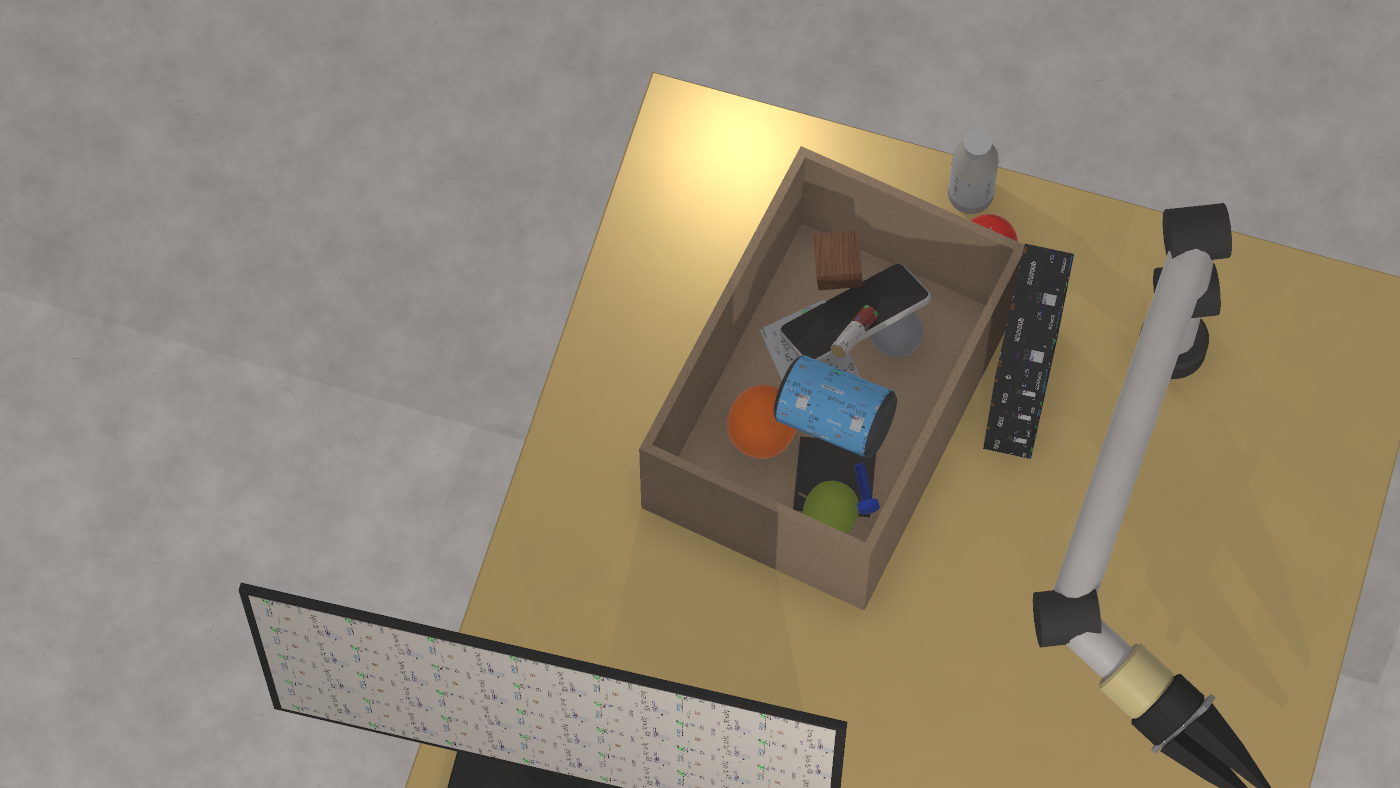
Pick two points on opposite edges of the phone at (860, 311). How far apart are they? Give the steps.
Actual span: about 15.3 cm
Edge pixels: (792, 348), (918, 280)
Span in pixels = sqrt((918 - 792)^2 + (348 - 280)^2) = 143 px
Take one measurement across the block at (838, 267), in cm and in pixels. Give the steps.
Actual span: about 5.9 cm
Edge pixels: (835, 232), (840, 288)
Span in pixels = sqrt((840 - 835)^2 + (288 - 232)^2) = 56 px
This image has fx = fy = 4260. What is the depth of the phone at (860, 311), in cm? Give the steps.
Depth = focal length * actual span / span in pixels = 4260 * 15.3 / 143 = 455.8 cm
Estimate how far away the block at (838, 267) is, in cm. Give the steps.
Depth = focal length * actual span / span in pixels = 4260 * 5.9 / 56 = 448.8 cm
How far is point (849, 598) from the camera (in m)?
4.435
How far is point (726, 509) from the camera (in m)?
4.371
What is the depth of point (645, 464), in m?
4.366
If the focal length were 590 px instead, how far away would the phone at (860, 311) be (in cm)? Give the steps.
Depth = focal length * actual span / span in pixels = 590 * 15.3 / 143 = 63.1 cm
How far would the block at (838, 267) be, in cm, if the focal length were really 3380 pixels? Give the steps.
Depth = focal length * actual span / span in pixels = 3380 * 5.9 / 56 = 356.1 cm
